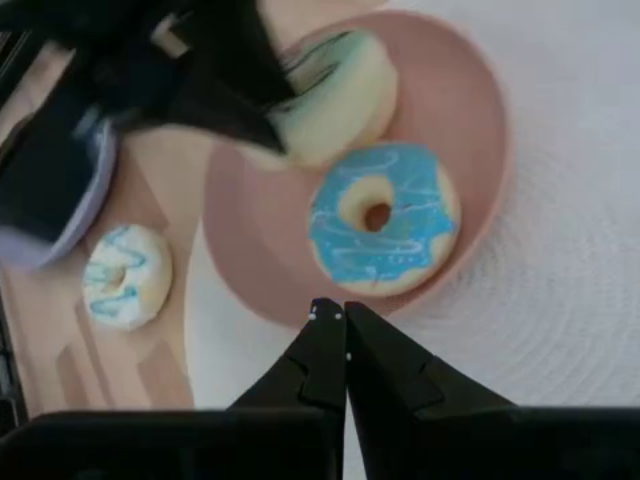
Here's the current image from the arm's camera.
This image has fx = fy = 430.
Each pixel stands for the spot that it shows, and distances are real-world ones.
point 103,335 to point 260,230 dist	18 centimetres
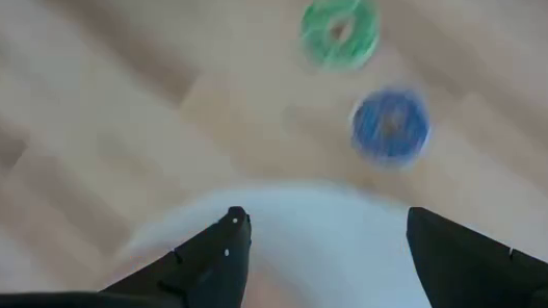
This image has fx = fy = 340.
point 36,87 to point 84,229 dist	11 centimetres
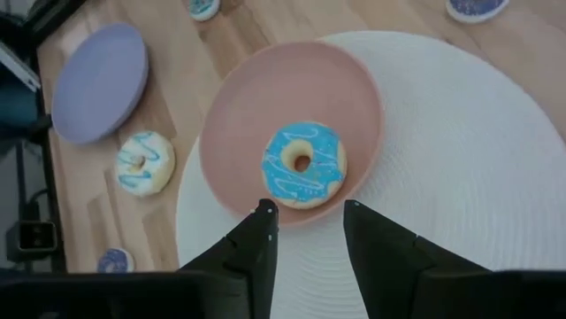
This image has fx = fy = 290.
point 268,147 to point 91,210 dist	30 centimetres
